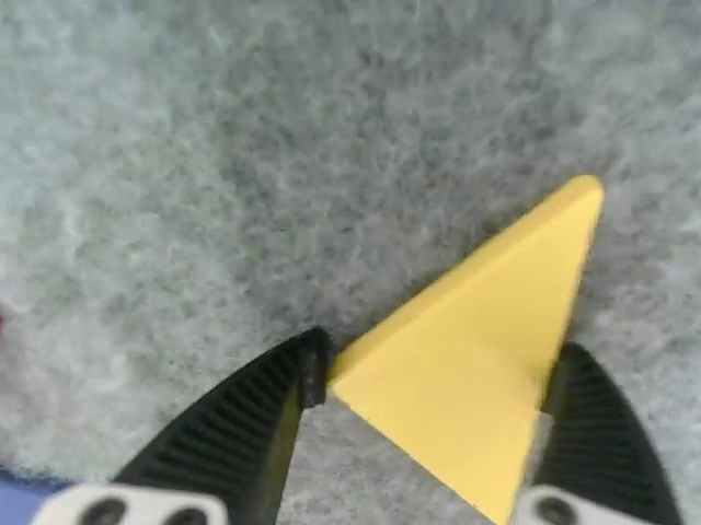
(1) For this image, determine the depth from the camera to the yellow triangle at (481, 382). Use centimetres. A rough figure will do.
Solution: about 11 cm
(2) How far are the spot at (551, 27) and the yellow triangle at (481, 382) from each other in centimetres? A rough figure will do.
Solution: about 7 cm
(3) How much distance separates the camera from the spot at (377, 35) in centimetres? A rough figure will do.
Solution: about 9 cm
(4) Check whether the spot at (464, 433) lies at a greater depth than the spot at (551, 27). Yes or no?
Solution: yes
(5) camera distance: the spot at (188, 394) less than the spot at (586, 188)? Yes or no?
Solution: no
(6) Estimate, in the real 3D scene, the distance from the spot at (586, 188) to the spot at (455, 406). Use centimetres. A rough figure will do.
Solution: about 6 cm
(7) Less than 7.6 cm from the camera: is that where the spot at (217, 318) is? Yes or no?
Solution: no
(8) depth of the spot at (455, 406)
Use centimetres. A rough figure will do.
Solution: about 11 cm
